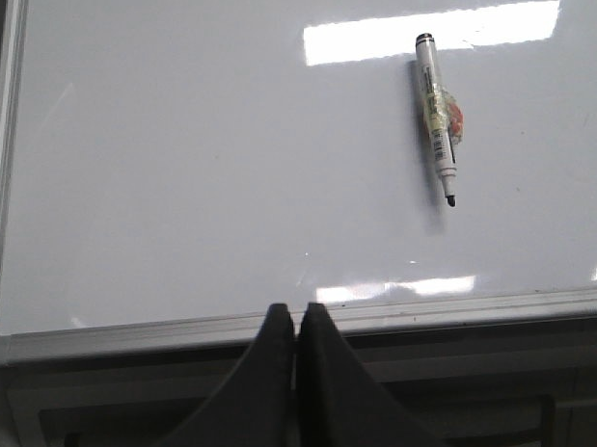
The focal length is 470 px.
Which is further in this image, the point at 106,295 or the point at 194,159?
the point at 194,159

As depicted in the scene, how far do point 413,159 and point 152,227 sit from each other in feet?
0.657

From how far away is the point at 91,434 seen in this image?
391 mm

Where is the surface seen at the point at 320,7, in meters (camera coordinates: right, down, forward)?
(0.018, -0.180, 0.389)

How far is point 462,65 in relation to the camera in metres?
0.378

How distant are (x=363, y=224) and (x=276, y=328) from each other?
0.842 ft

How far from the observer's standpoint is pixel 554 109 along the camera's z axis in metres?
0.370

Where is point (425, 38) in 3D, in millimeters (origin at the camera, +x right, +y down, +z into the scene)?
(97, -141, 358)

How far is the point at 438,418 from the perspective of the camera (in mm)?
402

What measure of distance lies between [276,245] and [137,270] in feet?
0.327

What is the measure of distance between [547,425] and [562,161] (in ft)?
0.733

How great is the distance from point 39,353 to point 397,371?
9.92 inches

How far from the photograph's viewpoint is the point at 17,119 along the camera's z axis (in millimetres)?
363

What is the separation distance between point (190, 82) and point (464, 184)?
22.5 centimetres

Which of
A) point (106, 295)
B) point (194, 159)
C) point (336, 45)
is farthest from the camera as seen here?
point (336, 45)

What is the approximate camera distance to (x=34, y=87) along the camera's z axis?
369 millimetres

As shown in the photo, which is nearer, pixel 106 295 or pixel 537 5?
pixel 106 295

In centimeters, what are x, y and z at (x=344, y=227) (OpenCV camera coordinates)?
(3.4, 0.3, 34.8)

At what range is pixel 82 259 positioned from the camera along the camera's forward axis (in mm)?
340

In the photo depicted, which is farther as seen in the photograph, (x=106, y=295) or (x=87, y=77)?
(x=87, y=77)

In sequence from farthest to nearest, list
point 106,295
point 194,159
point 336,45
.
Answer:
1. point 336,45
2. point 194,159
3. point 106,295

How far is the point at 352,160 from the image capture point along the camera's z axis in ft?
1.180

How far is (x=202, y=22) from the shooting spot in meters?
0.384
